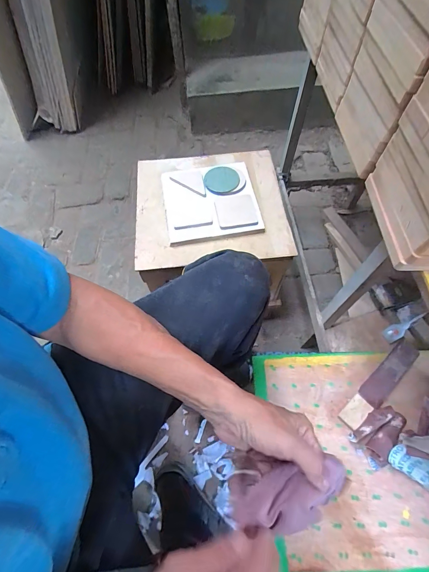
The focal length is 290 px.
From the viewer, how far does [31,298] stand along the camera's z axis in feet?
0.979

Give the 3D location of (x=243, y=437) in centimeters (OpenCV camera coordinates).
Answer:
(2.9, 15.3, 29.1)

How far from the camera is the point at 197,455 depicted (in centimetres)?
75.9

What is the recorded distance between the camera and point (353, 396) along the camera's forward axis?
2.000 feet

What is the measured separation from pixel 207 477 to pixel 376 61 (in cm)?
87.3

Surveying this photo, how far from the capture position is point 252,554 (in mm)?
245

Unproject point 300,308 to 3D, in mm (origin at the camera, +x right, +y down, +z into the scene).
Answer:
(269, 70, 921)

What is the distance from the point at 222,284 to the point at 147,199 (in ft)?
1.445

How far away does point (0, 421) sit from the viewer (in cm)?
24.0

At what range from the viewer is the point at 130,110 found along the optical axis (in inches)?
61.43

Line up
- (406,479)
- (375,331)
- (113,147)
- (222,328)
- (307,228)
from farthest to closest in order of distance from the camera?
(113,147)
(307,228)
(375,331)
(406,479)
(222,328)

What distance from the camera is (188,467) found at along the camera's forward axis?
0.752 m

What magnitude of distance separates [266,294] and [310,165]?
112.8 cm

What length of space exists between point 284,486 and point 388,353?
48.2 cm

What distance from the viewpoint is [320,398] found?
2.026 feet

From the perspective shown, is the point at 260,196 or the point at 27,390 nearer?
the point at 27,390

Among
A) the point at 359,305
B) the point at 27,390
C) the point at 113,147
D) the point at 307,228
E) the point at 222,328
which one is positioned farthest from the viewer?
the point at 113,147

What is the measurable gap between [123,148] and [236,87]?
559 mm

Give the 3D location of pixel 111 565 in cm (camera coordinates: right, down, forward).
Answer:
(-12.2, 33.2, 33.8)

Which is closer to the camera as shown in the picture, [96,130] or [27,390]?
[27,390]

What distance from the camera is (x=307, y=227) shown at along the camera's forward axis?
1131 millimetres

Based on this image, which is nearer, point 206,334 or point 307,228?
point 206,334

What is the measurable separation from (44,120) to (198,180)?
1122 millimetres
